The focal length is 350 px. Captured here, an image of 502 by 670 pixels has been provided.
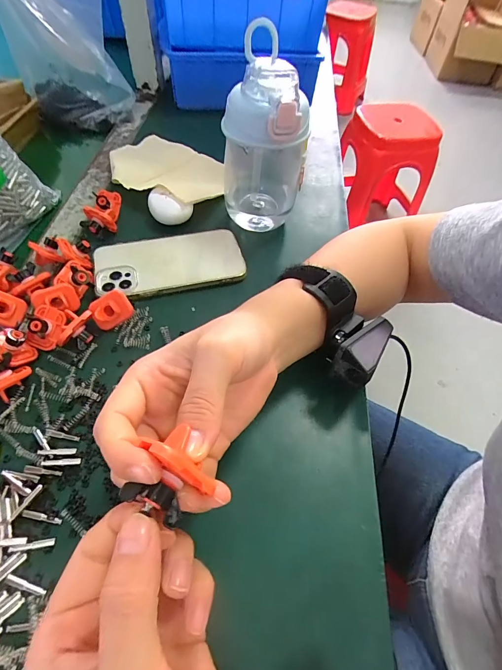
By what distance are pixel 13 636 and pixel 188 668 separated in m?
0.115

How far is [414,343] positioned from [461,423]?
11.67 inches

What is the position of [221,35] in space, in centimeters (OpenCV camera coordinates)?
(-4.2, -42.4, 49.4)

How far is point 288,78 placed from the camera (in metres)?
0.285

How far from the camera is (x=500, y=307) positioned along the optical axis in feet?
0.889

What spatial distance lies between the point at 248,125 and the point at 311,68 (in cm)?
36.7

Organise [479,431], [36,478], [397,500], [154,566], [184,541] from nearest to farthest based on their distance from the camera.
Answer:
[154,566]
[184,541]
[36,478]
[397,500]
[479,431]

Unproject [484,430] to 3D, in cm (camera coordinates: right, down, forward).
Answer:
(74.0, 30.4, 110.4)

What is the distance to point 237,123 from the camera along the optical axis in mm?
299

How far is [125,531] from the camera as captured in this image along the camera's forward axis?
4.96 inches

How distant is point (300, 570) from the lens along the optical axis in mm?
226

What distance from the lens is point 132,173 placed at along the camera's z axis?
41.1 centimetres

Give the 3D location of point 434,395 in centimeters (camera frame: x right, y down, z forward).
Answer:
(61.0, 20.1, 115.7)

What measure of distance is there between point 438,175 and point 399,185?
3.287 feet

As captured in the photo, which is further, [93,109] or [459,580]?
[93,109]

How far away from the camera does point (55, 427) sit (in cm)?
25.4

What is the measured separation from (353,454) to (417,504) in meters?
0.233

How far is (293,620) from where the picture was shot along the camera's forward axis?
207 millimetres

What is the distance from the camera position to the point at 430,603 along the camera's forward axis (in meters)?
0.355

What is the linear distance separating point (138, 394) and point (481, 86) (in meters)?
2.843

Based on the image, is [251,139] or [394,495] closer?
[251,139]

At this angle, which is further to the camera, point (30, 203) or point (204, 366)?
point (30, 203)

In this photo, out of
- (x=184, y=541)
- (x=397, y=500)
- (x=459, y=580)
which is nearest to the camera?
(x=184, y=541)
